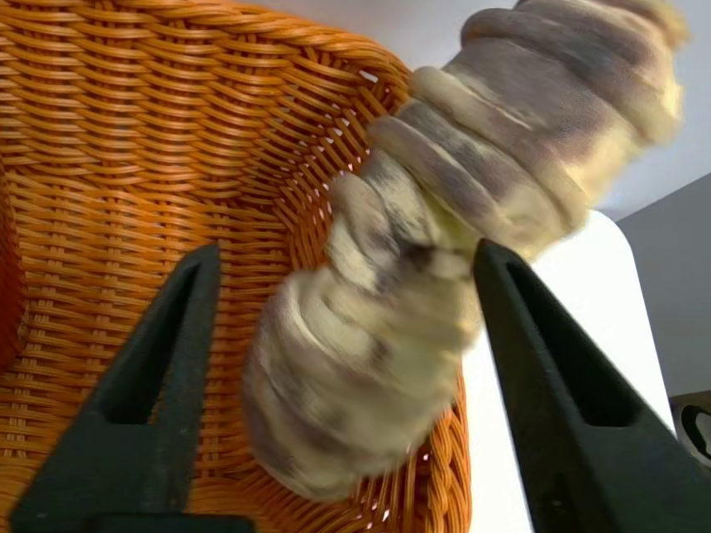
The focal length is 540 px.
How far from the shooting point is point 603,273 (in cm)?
34.6

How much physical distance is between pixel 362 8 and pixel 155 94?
0.279 ft

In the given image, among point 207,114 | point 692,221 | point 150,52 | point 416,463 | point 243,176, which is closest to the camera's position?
point 416,463

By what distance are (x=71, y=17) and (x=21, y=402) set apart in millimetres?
138

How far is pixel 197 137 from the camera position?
0.721 feet

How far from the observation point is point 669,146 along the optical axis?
0.999 ft

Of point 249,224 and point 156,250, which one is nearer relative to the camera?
point 156,250

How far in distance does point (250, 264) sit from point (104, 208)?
0.069 m

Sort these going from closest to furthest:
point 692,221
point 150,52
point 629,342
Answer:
point 150,52 → point 629,342 → point 692,221

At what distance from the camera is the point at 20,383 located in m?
0.186

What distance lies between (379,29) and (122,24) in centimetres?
9.7

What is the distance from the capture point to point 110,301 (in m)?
0.211

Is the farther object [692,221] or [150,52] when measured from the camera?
[692,221]

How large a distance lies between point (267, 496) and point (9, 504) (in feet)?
0.286

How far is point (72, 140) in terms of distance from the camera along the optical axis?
0.211 metres

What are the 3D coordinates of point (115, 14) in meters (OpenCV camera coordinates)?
(-0.082, -0.086, 0.177)

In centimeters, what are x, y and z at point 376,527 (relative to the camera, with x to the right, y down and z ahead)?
(0.6, 7.6, 15.6)

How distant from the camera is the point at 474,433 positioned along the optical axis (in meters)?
0.267

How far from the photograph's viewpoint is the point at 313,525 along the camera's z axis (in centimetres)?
16.8

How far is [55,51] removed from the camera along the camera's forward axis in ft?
0.601

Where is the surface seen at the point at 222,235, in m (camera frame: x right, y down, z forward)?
(-0.061, -0.014, 0.241)

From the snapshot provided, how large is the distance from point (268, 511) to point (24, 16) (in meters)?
0.191
